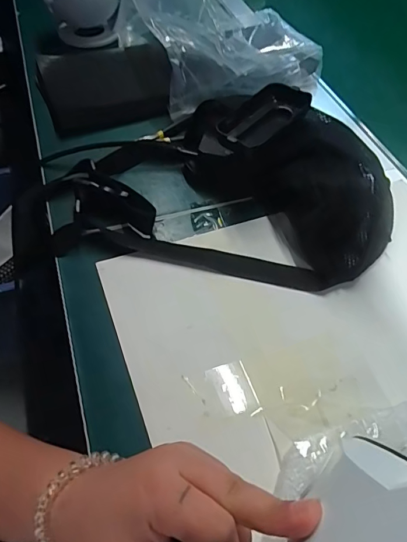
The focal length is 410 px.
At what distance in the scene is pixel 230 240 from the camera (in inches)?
15.70

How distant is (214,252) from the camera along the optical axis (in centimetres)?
39.0

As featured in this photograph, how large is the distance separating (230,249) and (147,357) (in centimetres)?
13.2

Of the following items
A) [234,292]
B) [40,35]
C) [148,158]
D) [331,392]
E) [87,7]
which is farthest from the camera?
[40,35]

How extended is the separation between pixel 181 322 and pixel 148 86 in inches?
18.20

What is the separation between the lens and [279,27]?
0.591 m

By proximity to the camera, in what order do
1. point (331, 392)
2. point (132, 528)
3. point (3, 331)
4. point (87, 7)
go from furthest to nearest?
point (3, 331) → point (87, 7) → point (331, 392) → point (132, 528)

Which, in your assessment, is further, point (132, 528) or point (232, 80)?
point (232, 80)

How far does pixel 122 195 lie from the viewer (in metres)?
0.394

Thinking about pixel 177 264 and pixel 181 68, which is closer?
pixel 177 264

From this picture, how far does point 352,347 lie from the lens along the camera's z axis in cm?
33.8

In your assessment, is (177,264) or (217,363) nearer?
(217,363)

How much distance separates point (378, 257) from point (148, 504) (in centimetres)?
29.5

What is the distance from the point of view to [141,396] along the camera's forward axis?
31.0cm

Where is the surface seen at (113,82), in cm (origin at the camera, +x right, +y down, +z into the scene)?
(-13.5, -28.3, 61.8)

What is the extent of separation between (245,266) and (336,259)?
0.084 m

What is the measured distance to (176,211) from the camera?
42.0 cm

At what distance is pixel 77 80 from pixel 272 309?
463mm

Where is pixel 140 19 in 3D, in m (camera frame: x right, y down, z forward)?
(-0.092, -0.367, 0.599)

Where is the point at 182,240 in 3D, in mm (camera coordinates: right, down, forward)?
(-20, -30, 400)

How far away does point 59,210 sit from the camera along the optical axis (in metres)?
0.400

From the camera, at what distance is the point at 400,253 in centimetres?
39.8

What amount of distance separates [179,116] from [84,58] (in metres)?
0.183
